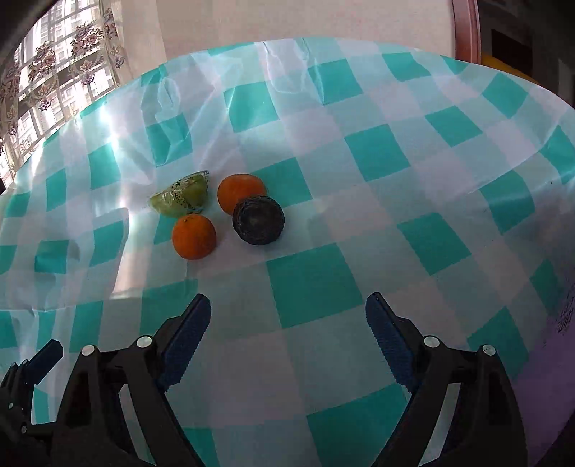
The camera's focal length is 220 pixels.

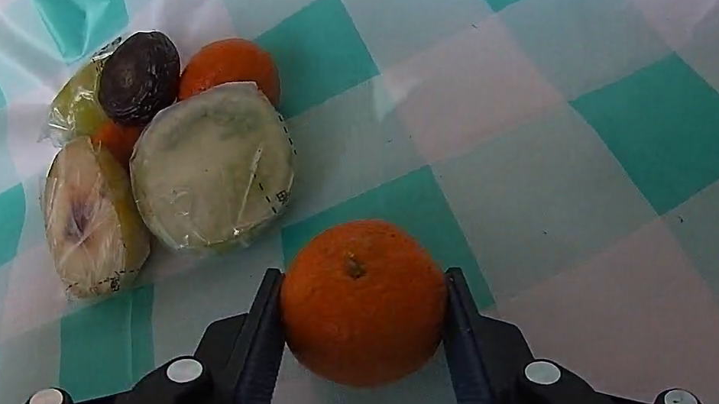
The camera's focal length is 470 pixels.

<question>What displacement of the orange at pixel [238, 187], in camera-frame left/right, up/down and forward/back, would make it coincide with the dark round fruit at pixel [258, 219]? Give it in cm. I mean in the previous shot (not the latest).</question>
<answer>right by 2.0 centimeters, down by 2.9 centimeters, back by 1.6 centimeters</answer>
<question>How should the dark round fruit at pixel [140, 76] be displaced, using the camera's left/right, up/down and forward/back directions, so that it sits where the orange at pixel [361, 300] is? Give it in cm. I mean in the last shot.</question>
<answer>right by 8.7 centimeters, down by 6.3 centimeters, back by 7.3 centimeters</answer>
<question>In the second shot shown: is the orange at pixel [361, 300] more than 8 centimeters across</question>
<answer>no</answer>
